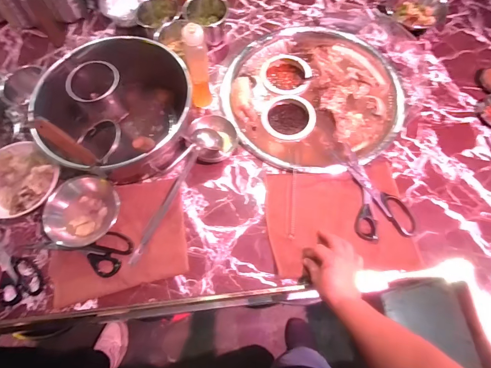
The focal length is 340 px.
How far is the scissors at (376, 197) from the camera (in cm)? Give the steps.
Opposite edges: (346, 144), (367, 240)
Actual size across the line of sight ≈ 21.3 cm
Size in pixels = √((367 - 346)² + (240 - 144)²) = 98 px
Depth = focal length × actual size / size in pixels = 340 × 21.3 / 98 = 73.9 cm
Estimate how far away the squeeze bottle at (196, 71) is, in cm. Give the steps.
Opposite edges: (190, 22), (204, 108)
Actual size across the line of sight ≈ 19.7 cm
Size in pixels = √((204 - 190)² + (108 - 22)²) = 87 px
Depth = focal length × actual size / size in pixels = 340 × 19.7 / 87 = 77.0 cm
